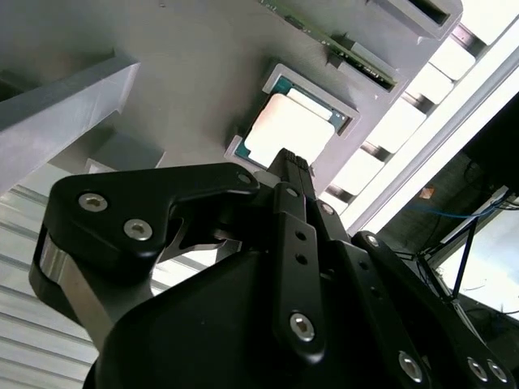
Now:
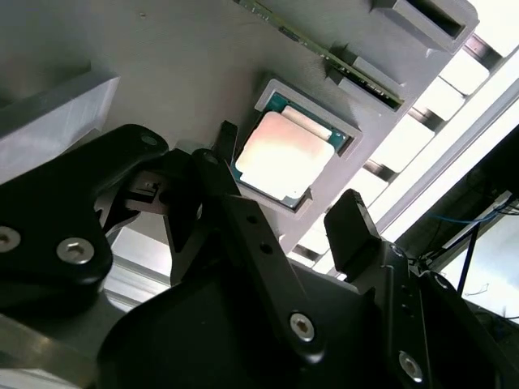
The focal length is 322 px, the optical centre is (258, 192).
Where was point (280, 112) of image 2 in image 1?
[285, 94]
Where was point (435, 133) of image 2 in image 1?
[427, 115]
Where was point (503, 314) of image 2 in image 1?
[501, 309]
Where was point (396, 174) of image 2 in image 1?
[391, 155]
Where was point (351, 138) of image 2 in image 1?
[350, 119]
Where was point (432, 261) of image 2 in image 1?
[431, 256]
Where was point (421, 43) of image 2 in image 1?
[412, 31]
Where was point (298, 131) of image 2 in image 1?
[301, 112]
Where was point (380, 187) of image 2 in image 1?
[377, 167]
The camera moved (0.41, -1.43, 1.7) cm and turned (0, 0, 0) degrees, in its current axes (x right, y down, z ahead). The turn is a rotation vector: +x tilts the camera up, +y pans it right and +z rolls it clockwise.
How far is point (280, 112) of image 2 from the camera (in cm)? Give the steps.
Match in image 1: (285, 94)
Lens distortion: small
With the camera's turn undone = (285, 94) rotated by (0, 0, 0) degrees = (285, 94)
Shift in y = 94 − 112 = -18 px
Pixels from centre = 94 − 192 = -98 px
Depth = (focal length × move down − pixels from centre × move ahead) / shift = (322 × (-1.43) − (-98) × 1.7) / (-18) = (-460.46 − (-166.6)) / (-18) = -293.86 / (-18) = 16.3 cm
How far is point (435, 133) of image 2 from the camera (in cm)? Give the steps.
Match in image 1: (427, 115)
Lens distortion: small
With the camera's turn undone = (427, 115) rotated by (0, 0, 0) degrees = (427, 115)
Shift in y = 115 − 133 = -18 px
Pixels from centre = 115 − 192 = -77 px
Depth = (focal length × move down − pixels from centre × move ahead) / shift = (322 × (-1.43) − (-77) × 1.7) / (-18) = (-460.46 − (-130.9)) / (-18) = -329.56 / (-18) = 18.3 cm
